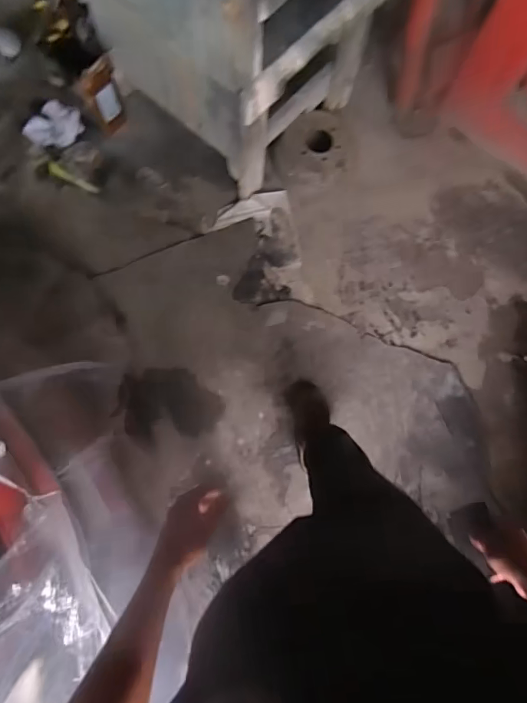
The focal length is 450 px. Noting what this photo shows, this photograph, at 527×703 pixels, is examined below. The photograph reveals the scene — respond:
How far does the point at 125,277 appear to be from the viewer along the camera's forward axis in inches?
57.69

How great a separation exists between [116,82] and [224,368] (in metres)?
0.989

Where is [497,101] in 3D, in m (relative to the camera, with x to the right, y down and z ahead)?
(0.741, -0.791, 1.435)

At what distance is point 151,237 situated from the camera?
4.991ft

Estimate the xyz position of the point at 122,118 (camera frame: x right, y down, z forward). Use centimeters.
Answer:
(-48.0, -79.6, 154.7)

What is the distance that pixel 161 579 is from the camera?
527 millimetres

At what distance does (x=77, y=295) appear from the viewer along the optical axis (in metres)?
1.406

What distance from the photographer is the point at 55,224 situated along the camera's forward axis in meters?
1.480

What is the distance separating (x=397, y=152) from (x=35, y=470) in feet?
4.839

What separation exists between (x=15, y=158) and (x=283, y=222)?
0.924 meters

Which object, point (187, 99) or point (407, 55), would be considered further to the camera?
point (407, 55)

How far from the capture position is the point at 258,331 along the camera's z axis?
146.7 cm

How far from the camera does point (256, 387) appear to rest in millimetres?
1428

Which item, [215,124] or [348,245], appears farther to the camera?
[348,245]

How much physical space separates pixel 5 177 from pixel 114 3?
644mm

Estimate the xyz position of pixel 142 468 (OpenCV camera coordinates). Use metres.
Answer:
(-0.352, 0.340, 1.314)

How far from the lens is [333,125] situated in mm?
1516

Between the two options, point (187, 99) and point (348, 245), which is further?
point (348, 245)

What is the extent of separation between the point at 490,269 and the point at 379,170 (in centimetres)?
51.3

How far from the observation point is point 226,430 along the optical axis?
1.403 m

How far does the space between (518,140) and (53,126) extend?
154.6 cm
